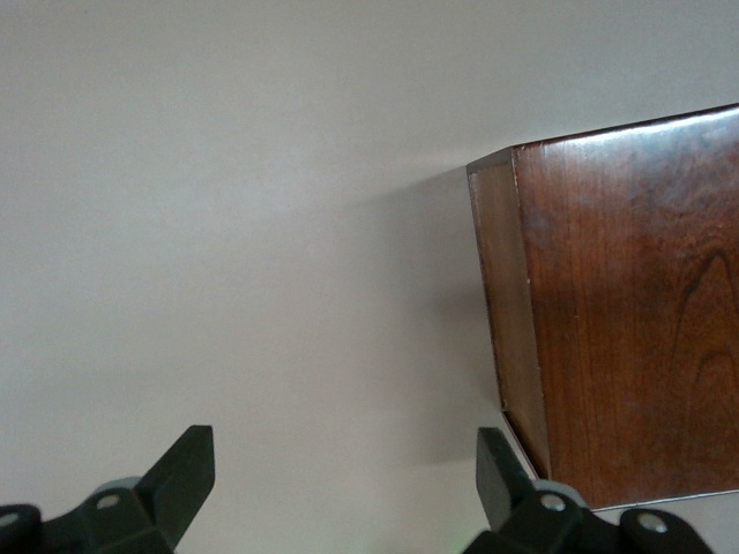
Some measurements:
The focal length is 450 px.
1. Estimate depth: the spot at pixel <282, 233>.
59.1 centimeters
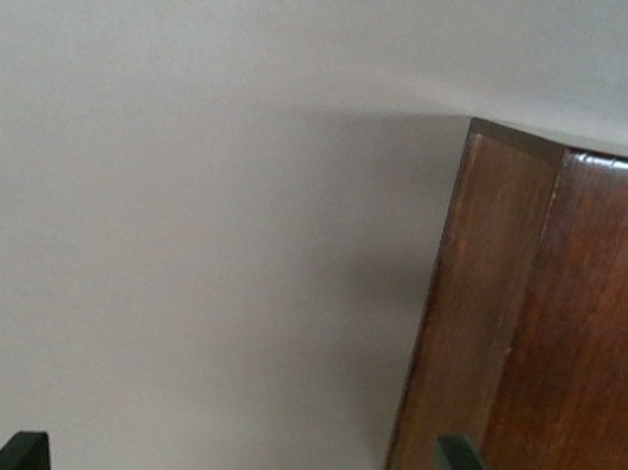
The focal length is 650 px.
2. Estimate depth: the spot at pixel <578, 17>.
51.6 centimeters
